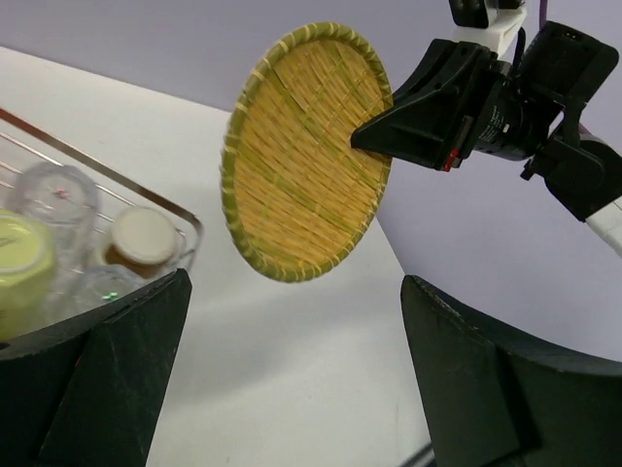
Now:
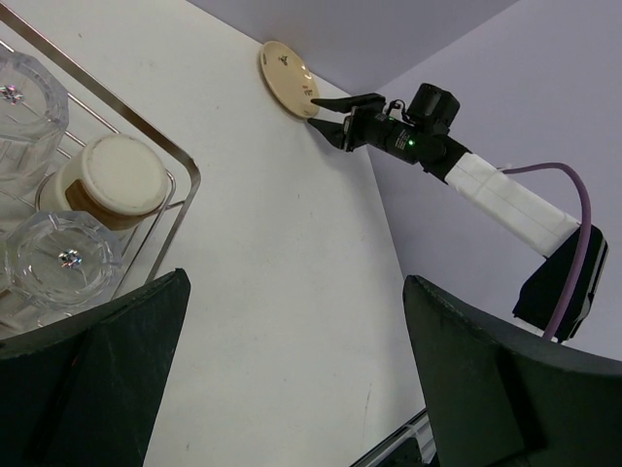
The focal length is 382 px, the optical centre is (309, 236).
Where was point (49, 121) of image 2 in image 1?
[86, 207]
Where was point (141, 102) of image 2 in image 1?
[155, 183]
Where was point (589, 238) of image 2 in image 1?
moved
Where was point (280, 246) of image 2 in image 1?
hidden
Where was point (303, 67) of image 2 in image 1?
hidden
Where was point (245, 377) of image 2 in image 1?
[270, 396]
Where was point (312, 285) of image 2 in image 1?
[323, 312]
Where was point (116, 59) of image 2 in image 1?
[131, 154]
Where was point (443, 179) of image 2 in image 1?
moved
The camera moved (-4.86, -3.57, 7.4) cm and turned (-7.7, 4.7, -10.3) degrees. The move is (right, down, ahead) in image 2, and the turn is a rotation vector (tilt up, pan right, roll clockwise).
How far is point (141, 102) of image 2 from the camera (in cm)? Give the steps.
Same point in image 1: (155, 183)
Lens distortion: small
Corrected for the turn = (155, 183) rotated by (7.7, -4.7, 10.3) degrees = (129, 95)
Disparity in x = 129 - 141 = -12 px
Pixels from centre = 129 - 309 = -180 px
Depth = (focal length · move right - pixels from centre · move ahead) / disparity = (382 · (-4.86) - (-180) · 7.4) / (-12) = (-1856.52 - (-1332)) / (-12) = -524.52 / (-12) = 43.7 cm
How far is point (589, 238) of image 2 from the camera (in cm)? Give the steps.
Same point in image 1: it moved, so can't triangulate
Depth ≈ 43.8 cm
